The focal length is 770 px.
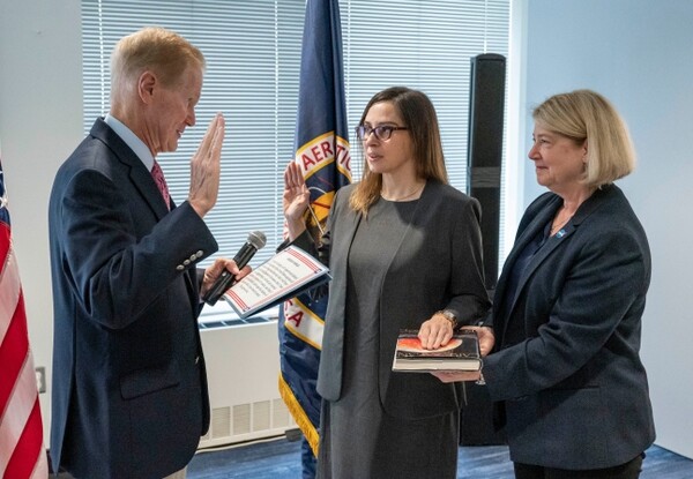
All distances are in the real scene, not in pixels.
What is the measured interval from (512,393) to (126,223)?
0.98m

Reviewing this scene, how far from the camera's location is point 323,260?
245cm

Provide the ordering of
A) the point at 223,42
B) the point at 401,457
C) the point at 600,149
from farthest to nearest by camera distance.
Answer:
the point at 223,42
the point at 401,457
the point at 600,149

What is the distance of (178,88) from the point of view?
5.29ft

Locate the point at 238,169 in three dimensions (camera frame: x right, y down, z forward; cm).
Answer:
(-54, -35, 383)

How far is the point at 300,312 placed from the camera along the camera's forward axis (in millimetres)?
3088

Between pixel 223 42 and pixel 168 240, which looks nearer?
pixel 168 240

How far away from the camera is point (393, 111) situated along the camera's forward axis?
7.52 feet

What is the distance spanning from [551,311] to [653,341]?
217 centimetres

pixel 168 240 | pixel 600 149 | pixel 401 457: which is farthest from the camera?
pixel 401 457

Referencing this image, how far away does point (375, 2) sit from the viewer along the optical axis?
4.13 metres

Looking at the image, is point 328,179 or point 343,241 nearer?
point 343,241

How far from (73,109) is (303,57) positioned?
998 millimetres

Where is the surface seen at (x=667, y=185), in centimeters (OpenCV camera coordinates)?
(151, -26, 363)

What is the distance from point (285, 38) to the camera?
3.85m

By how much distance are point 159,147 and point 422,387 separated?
1012 millimetres

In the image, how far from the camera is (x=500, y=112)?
318 centimetres

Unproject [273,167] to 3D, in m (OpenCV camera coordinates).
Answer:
(-0.37, -0.36, 3.91)

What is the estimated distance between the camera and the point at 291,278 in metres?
1.94

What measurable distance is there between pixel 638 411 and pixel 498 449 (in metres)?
2.04

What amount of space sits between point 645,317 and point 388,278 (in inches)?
82.8

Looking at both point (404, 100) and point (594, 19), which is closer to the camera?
point (404, 100)

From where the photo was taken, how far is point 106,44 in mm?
3477
